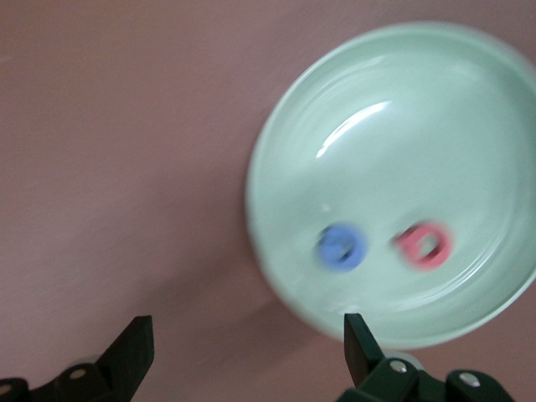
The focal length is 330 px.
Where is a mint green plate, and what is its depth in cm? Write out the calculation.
Location: (406, 129)
Opposite edges: (391, 27), (391, 347)
Span in pixels = 347 - 27 = 320 px
Real span ≈ 19.9 cm
Distance = focal length × real span / span in pixels = 330 × 19.9 / 320 = 20.5 cm
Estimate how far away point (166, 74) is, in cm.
20.9
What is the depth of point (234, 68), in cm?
20.9
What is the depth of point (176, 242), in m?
0.23
